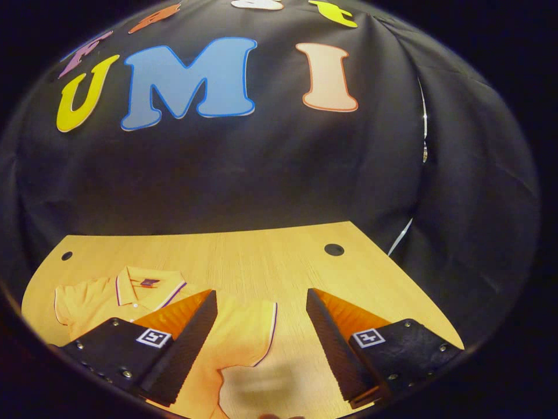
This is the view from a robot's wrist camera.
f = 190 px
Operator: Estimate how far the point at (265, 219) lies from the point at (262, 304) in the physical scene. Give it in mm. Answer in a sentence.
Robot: The actual distance between the point at (262, 304) and the point at (265, 219) is close to 326 mm.
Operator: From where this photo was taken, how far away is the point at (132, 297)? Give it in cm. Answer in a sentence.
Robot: From where the picture was taken, the point at (132, 297) is about 22.2 cm away.
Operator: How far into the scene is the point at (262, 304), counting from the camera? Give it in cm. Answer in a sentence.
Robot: The estimated depth of the point at (262, 304) from the camera is 28.0 cm.
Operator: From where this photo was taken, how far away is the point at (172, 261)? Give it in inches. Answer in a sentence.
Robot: The point at (172, 261) appears at a camera distance of 14.5 in.
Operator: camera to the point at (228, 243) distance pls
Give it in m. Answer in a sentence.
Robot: The point at (228, 243) appears at a camera distance of 0.460 m.
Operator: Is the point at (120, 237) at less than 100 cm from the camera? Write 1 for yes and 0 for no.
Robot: 1
